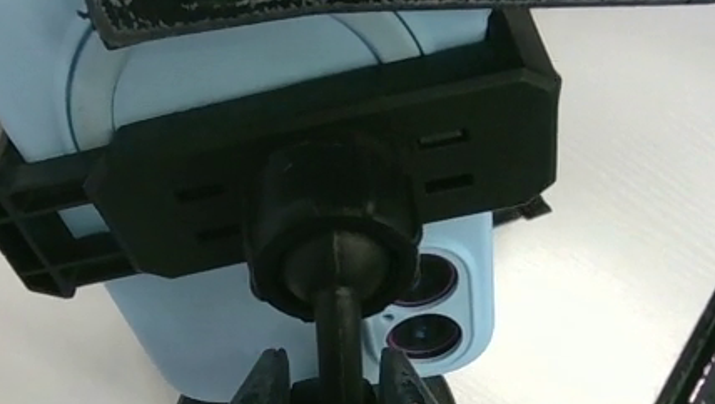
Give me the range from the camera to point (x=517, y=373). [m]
0.442m
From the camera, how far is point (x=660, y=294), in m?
0.463m
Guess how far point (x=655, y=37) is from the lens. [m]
0.501m
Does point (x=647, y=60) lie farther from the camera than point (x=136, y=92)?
Yes
